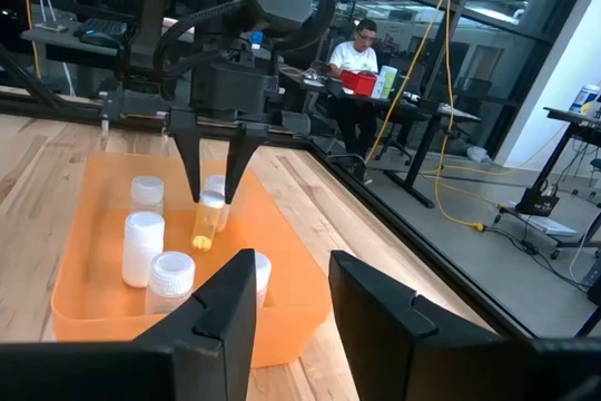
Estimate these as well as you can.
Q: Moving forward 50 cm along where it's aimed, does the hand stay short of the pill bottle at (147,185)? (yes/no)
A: No
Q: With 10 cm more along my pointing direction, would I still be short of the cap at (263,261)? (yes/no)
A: Yes
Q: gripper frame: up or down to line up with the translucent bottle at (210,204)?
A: down
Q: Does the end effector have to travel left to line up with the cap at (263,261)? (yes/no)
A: Yes
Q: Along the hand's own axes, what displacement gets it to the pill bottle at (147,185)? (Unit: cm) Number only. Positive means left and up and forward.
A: 12.7, -5.7, 24.9
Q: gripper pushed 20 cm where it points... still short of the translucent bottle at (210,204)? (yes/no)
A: Yes
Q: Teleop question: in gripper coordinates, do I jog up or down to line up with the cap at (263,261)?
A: down
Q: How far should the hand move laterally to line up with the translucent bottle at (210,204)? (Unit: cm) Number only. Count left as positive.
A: 6.4
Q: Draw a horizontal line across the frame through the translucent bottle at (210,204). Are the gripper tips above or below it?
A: Below
